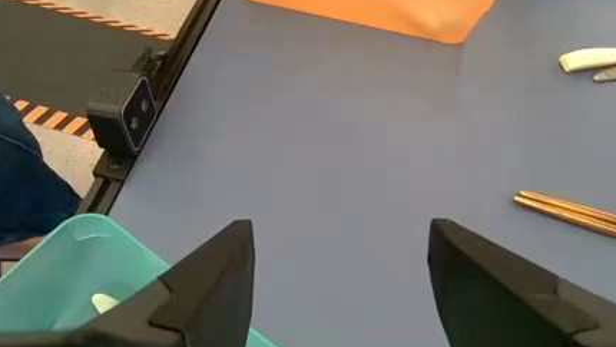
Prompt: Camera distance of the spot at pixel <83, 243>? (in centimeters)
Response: 25.6 cm or so.

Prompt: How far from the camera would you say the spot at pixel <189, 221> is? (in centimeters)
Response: The camera is 32.8 cm from the spot at pixel <189, 221>.

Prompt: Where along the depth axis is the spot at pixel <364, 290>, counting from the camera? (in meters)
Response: The camera is 0.315 m from the spot at pixel <364, 290>.

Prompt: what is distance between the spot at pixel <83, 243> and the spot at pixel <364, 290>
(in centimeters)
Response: It's about 18.0 cm.

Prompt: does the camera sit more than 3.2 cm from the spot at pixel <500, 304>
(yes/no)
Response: yes

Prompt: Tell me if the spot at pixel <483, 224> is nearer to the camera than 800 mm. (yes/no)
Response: yes

